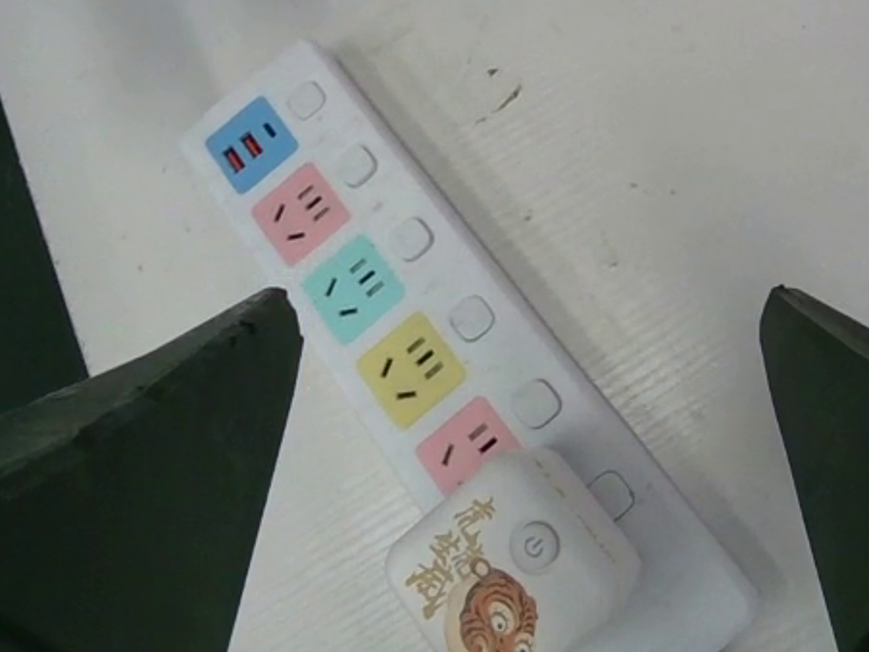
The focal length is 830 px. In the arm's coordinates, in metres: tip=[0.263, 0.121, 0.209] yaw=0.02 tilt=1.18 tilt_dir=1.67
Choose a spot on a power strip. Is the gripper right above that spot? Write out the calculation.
Power strip: at (468, 389)
Where the gripper would land: (631, 393)
Gap right in the picture ≈ -0.058 m
Gap up in the picture ≈ 0.000 m
Picture right, in the arm's axes = (cos(yaw), sin(yaw)) = (cos(0.02), sin(0.02)) = (1.000, 0.020)
Picture up, in the arm's axes = (-sin(yaw), cos(yaw)) = (-0.020, 1.000)
Move = gap right × picture right + gap up × picture up = -0.058 × (1.000, 0.020) + 0.000 × (-0.020, 1.000) = (-0.058, -0.001) m
Target = tip + move = (0.263, 0.121) + (-0.058, -0.001) = (0.205, 0.120) m
Distance to move = √((-0.058)² + (-0.001)²) = 0.058 m
Lined up (within 0.02 m)? 0.058 ≥ 0.02, so no
